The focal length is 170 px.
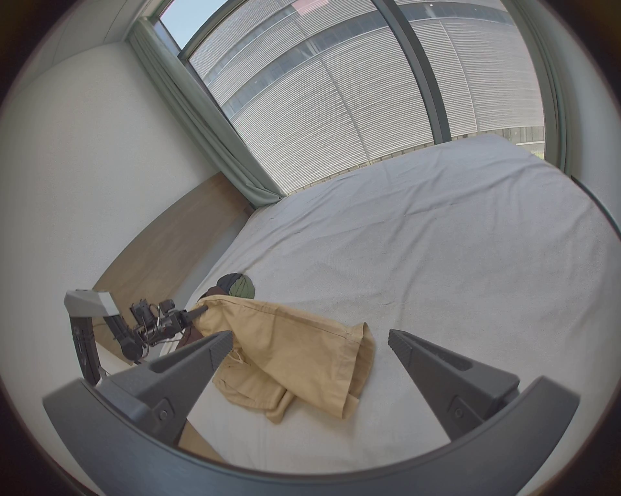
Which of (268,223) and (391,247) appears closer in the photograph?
(391,247)

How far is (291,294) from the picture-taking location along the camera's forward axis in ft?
1.666

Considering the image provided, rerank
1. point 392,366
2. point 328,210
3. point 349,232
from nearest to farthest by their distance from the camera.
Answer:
point 392,366, point 349,232, point 328,210

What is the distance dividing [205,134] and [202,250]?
89.6 cm

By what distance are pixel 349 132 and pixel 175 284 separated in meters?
1.506

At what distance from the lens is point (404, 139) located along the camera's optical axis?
94.5cm

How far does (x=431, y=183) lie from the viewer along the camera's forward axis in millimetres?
543

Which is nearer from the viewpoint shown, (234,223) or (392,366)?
(392,366)

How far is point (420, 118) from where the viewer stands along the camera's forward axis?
81.2cm

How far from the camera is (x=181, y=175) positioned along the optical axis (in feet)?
3.398

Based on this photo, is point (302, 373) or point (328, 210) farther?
point (328, 210)

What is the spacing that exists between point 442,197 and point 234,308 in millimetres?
721

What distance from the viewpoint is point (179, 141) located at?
1.014 meters

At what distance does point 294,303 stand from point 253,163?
1.160m

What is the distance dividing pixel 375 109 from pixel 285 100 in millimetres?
620

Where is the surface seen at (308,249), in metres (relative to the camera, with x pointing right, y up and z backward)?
(-0.005, -0.007, -0.633)

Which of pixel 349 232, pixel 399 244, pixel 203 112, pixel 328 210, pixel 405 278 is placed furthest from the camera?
pixel 203 112

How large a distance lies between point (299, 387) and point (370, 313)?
205 mm

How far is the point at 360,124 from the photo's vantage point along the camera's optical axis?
3.126 ft

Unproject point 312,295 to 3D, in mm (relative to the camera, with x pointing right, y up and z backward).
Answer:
(7, -135, -460)

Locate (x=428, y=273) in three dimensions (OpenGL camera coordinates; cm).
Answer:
(26.8, -5.8, -32.5)

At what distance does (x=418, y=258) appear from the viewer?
1.206ft

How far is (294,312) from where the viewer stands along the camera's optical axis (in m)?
0.340
